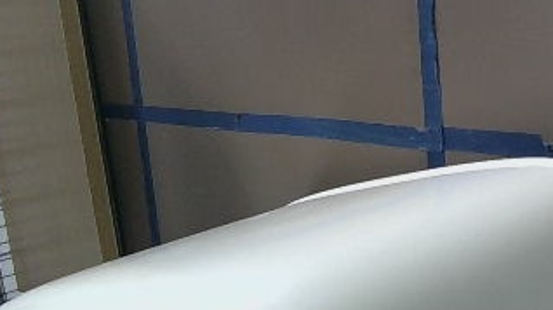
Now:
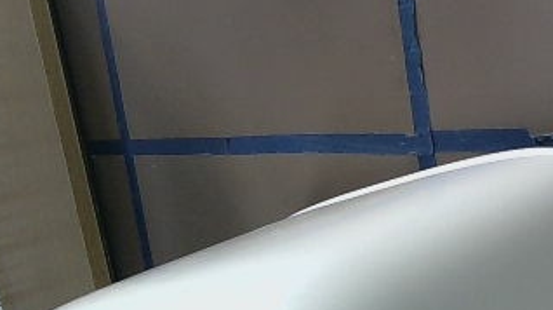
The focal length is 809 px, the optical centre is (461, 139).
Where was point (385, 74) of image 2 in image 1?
[399, 64]
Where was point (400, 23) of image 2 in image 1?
[418, 13]
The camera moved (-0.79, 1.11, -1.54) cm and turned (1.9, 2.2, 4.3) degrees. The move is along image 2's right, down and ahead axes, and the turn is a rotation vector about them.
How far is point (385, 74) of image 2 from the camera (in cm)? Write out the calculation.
In image 1: (399, 64)
Lens distortion: small
Corrected for the turn = (399, 64) rotated by (-1.9, -2.2, -4.3) degrees = (363, 97)
Parallax in y = 97 - 74 = 23 px
Pixels from centre = 97 - 139 = -42 px
Depth = (focal length * move down - pixels from centre * move ahead) / parallax = (809 * 1.11 - (-42) * (-1.54)) / 23 = (897.99 - 64.68) / 23 = 833.31 / 23 = 36.2 cm
